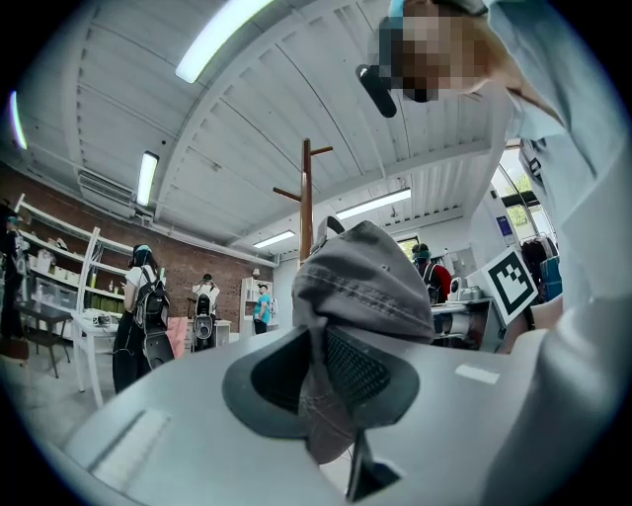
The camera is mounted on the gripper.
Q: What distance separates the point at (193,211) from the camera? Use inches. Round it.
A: I'd estimate 99 in.
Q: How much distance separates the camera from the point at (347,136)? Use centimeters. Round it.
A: The camera is 148 cm from the point at (347,136).
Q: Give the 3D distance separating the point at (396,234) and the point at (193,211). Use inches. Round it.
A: It comes to 184 in.
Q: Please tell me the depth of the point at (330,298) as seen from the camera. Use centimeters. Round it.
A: It's 10 cm away.
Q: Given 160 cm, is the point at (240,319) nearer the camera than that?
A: No.
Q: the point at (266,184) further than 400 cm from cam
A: No.
